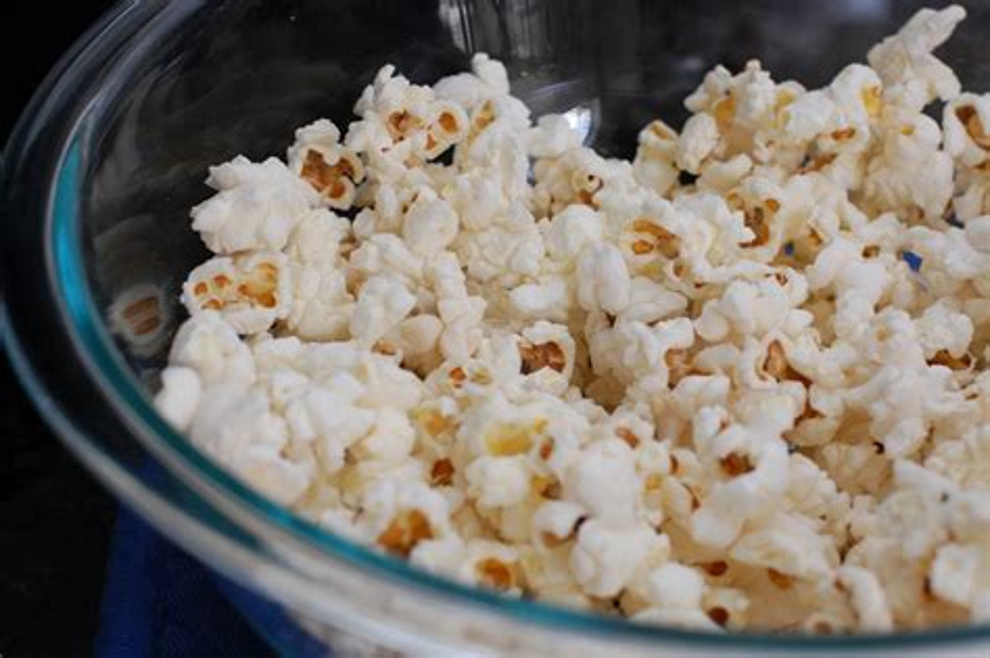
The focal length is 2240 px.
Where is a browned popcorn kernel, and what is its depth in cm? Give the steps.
Location: (239, 293)
Edge pixels: (195, 295), (276, 283)
Apparent span = √((276 - 195)² + (295 - 283)²) = 82 px
Physical span ≈ 1.8 cm
Depth = focal length · physical span / apparent span = 2240 · 1.8 / 82 = 49.2 cm
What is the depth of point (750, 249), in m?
0.523
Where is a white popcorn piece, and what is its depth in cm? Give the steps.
Location: (251, 205)
Edge pixels: (193, 228), (308, 186)
Apparent span = √((308 - 193)² + (228 - 186)²) = 122 px
Physical span ≈ 2.8 cm
Depth = focal length · physical span / apparent span = 2240 · 2.8 / 122 = 51.4 cm
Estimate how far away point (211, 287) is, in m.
0.498
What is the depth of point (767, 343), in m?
0.495
